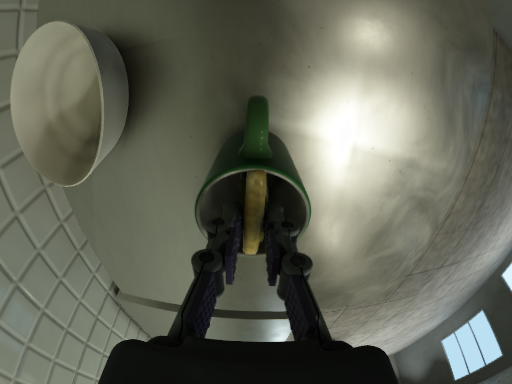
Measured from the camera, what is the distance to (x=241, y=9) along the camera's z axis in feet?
0.445

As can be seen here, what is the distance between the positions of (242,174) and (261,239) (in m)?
0.057

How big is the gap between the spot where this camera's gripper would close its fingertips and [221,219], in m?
0.025

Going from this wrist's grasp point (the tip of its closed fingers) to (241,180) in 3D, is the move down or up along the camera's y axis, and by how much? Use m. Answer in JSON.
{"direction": "up", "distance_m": 0.032}

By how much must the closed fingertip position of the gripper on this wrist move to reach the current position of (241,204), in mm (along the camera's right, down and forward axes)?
(-7, -16, 0)

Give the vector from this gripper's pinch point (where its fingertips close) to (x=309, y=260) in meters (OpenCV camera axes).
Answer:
(0.028, 0.008, -0.046)

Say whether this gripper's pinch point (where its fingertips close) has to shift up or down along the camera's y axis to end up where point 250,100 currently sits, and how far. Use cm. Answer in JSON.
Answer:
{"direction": "up", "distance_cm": 8.3}

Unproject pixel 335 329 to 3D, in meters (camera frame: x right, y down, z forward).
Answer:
(1.147, 1.983, 2.381)

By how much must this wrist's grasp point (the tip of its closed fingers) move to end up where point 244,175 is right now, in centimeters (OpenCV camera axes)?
(-0.5, -3.5, -1.1)

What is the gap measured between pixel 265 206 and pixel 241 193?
19 millimetres

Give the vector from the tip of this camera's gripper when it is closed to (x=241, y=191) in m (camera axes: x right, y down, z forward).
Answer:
(-0.007, -0.025, -0.005)

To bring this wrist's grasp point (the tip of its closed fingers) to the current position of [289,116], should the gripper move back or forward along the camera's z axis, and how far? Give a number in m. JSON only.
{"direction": "forward", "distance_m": 0.055}

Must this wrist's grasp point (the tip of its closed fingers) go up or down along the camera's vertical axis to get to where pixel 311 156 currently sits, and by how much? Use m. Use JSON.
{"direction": "up", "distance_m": 0.063}

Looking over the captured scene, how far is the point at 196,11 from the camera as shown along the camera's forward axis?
0.134m

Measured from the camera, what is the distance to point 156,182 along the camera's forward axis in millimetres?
232

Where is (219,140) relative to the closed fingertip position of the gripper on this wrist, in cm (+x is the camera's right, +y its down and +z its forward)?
(-3.5, -7.7, 6.8)

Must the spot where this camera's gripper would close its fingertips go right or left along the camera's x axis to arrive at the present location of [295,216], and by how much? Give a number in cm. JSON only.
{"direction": "right", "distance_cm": 3.3}

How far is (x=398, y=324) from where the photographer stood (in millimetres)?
2724

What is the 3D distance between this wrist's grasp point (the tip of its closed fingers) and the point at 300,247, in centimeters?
17.6
